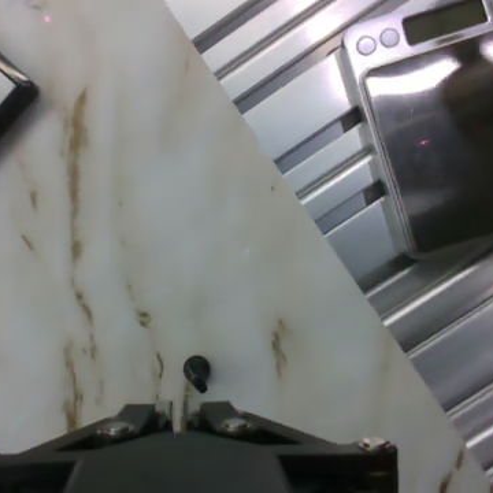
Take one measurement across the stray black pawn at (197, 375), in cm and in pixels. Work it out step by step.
True size ≈ 1.9 cm
Opposite edges: (197, 355), (197, 390)
Size in the image = 390 - 355 = 35 px
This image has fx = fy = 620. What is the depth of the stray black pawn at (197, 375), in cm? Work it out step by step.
Depth = focal length * true size / size in the image = 620 * 1.9 / 35 = 33.7 cm
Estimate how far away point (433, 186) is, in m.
0.320
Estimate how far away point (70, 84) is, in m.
0.341
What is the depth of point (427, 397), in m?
0.335
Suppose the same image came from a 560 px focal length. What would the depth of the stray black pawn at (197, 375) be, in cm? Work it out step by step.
Depth = focal length * true size / size in the image = 560 * 1.9 / 35 = 30.4 cm
